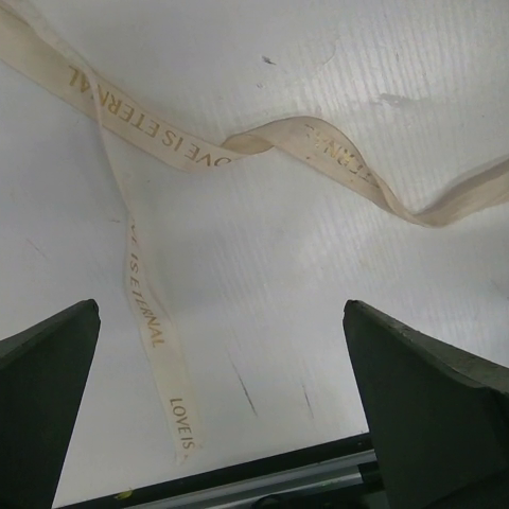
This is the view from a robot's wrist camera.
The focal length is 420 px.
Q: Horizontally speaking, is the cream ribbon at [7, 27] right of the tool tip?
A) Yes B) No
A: B
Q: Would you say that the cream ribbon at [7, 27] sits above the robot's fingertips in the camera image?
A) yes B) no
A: A
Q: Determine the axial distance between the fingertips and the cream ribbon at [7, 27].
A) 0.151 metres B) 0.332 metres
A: A
